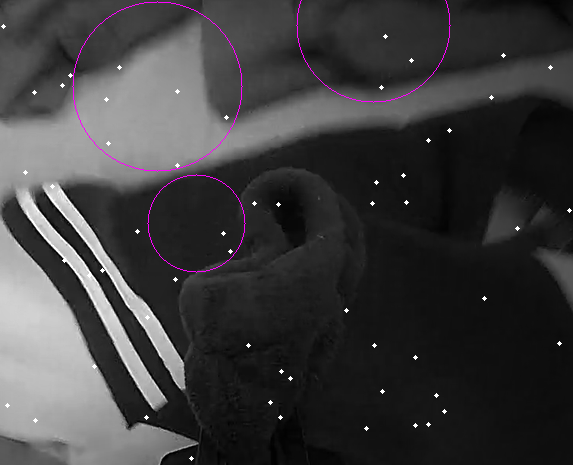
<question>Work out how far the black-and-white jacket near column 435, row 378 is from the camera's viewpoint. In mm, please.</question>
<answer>156mm</answer>
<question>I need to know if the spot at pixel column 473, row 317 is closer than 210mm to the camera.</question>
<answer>Yes</answer>
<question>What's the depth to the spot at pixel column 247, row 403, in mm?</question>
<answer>88mm</answer>
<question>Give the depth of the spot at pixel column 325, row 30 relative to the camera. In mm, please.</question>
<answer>199mm</answer>
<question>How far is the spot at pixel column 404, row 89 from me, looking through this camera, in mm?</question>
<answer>198mm</answer>
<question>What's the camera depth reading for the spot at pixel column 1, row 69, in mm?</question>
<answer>237mm</answer>
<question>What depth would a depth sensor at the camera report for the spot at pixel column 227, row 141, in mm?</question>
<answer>212mm</answer>
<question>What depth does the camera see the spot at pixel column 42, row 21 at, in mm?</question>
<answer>238mm</answer>
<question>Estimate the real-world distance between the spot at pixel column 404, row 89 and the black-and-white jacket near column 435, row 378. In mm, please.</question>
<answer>122mm</answer>
